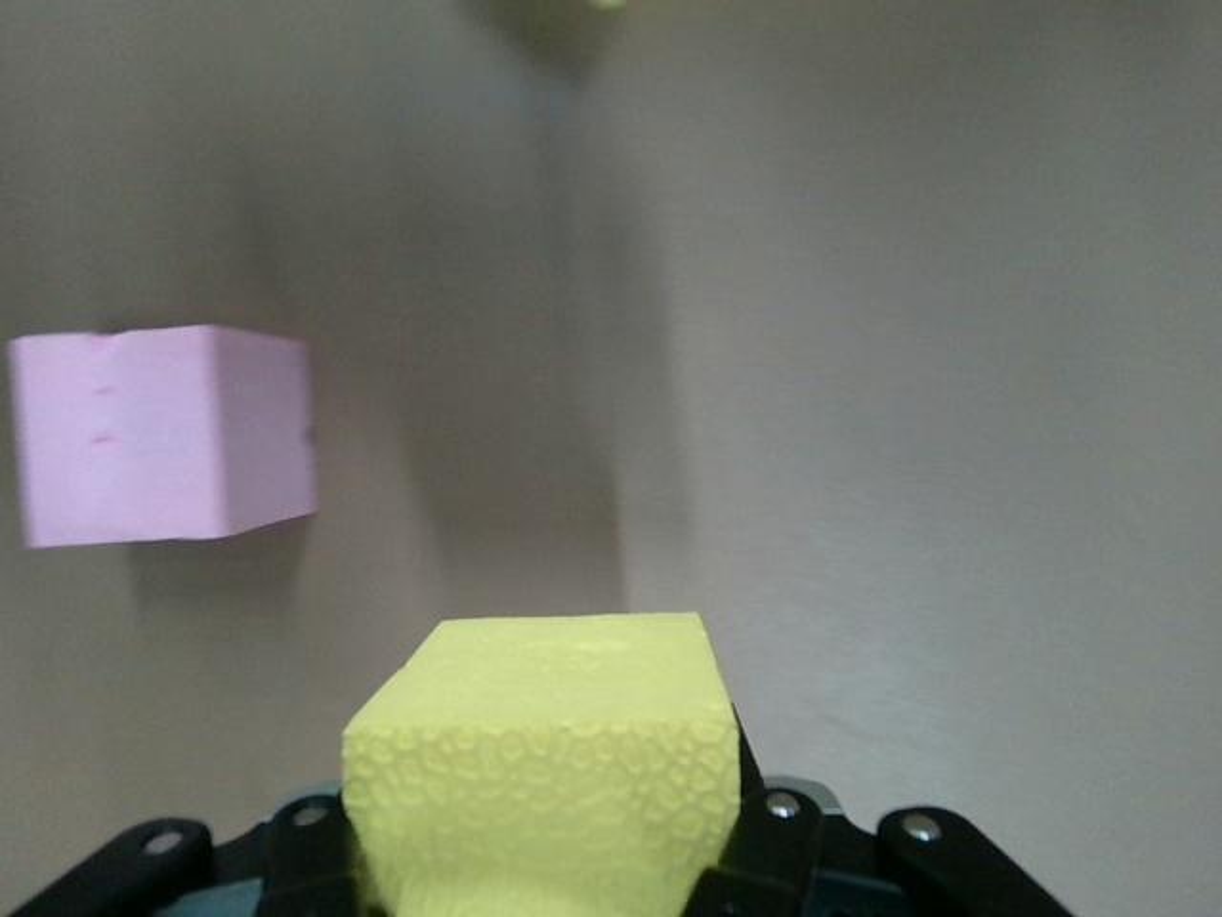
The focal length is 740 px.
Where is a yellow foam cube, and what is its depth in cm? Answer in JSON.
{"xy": [541, 768], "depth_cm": 11.1}
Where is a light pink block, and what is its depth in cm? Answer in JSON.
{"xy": [159, 434], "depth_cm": 20.7}
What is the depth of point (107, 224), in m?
0.27
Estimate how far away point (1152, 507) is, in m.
0.25
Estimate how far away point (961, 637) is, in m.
0.25
